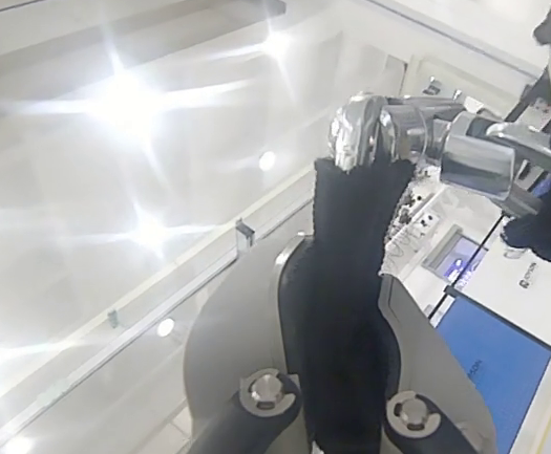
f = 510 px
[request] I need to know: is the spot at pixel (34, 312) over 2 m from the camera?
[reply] Yep.
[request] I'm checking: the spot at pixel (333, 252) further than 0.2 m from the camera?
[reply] Nope.
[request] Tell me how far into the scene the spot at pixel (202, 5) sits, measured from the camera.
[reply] 5.19 m.
